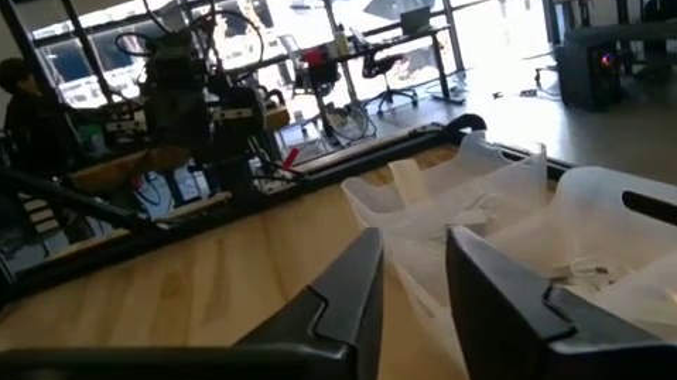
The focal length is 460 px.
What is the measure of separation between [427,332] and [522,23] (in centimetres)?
504.4

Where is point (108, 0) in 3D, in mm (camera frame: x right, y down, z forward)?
(-2112, -1748, 4376)

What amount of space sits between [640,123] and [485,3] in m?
2.362

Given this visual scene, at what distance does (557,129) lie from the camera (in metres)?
3.189

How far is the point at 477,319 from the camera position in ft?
0.276

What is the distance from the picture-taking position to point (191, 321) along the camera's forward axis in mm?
501

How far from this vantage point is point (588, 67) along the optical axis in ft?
10.478

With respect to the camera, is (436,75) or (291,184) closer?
(291,184)

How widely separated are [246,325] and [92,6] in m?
4.810

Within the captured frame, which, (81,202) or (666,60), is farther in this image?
(666,60)

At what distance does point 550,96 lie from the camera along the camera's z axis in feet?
12.719

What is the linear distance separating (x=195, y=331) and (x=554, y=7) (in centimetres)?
423.6

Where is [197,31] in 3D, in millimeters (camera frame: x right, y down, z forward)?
(-189, -213, 632)

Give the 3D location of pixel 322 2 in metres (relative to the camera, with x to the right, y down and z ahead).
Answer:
(-0.147, -1.847, 4.501)

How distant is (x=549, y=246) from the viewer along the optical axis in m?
0.390

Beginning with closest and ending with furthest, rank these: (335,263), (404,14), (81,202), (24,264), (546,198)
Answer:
(335,263)
(546,198)
(81,202)
(24,264)
(404,14)

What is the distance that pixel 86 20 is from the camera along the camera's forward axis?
172.85 inches

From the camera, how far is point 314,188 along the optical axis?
0.780m

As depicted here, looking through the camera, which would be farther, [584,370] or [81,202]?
[81,202]

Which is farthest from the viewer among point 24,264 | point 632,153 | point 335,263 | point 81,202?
point 632,153

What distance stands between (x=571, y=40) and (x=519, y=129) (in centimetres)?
81.5

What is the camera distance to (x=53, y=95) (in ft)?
6.302

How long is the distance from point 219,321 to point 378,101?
440.8 centimetres
